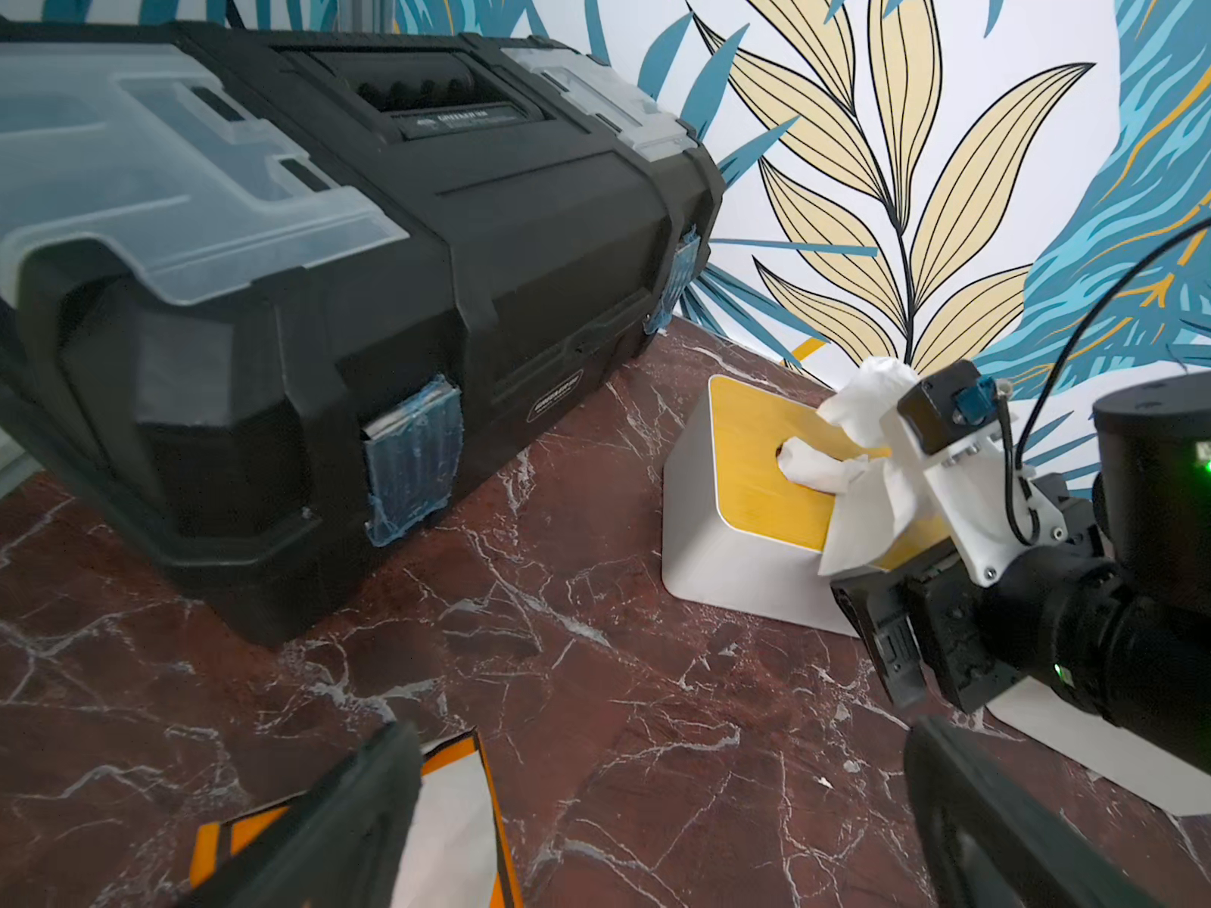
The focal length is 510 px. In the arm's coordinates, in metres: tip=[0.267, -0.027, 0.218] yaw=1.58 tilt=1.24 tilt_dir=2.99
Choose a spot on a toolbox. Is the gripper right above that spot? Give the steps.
Toolbox: pixel (328, 275)
Going straight down, the gripper lands at: (509, 836)
Gap right in the image ≈ -0.109 m
Gap up in the image ≈ 0.131 m
Image right, in the arm's axes = (cos(yaw), sin(yaw)) = (cos(1.58), sin(1.58)) = (-0.009, 1.000)
Image up, in the arm's axes = (-sin(yaw), cos(yaw)) = (-1.000, -0.009)
Move = gap right × image right + gap up × image up = -0.109 × (-0.009, 1.000) + 0.131 × (-1.000, -0.009) = (-0.130, -0.110) m
Target = tip + move = (0.267, -0.027) + (-0.130, -0.110) = (0.137, -0.137) m
Length of the move = √((-0.130)² + (-0.110)²) = 0.170 m
Lined up (within 0.02 m)? 0.170 ≥ 0.02, so no
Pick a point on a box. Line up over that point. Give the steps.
Box: pixel (747, 480)
Going straight down, the gripper lands at: (509, 836)
Gap right in the image ≈ 0.112 m
Gap up in the image ≈ 0.178 m
Image right, in the arm's axes = (cos(yaw), sin(yaw)) = (cos(1.58), sin(1.58)) = (-0.009, 1.000)
Image up, in the arm's axes = (-sin(yaw), cos(yaw)) = (-1.000, -0.009)
Move = gap right × image right + gap up × image up = 0.112 × (-0.009, 1.000) + 0.178 × (-1.000, -0.009) = (-0.179, 0.110) m
Target = tip + move = (0.267, -0.027) + (-0.179, 0.110) = (0.088, 0.083) m
Length of the move = √((-0.179)² + 0.110²) = 0.210 m
Lined up already (within 0.02 m)? 0.210 ≥ 0.02, so no
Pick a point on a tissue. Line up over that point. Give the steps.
Tissue: pixel (864, 407)
Going straight down, the gripper lands at: (509, 836)
Gap right in the image ≈ 0.152 m
Gap up in the image ≈ 0.194 m
Image right, in the arm's axes = (cos(yaw), sin(yaw)) = (cos(1.58), sin(1.58)) = (-0.009, 1.000)
Image up, in the arm's axes = (-sin(yaw), cos(yaw)) = (-1.000, -0.009)
Move = gap right × image right + gap up × image up = 0.152 × (-0.009, 1.000) + 0.194 × (-1.000, -0.009) = (-0.195, 0.150) m
Target = tip + move = (0.267, -0.027) + (-0.195, 0.150) = (0.072, 0.123) m
Length of the move = √((-0.195)² + 0.150²) = 0.246 m
Lined up already (within 0.02 m)? 0.246 ≥ 0.02, so no
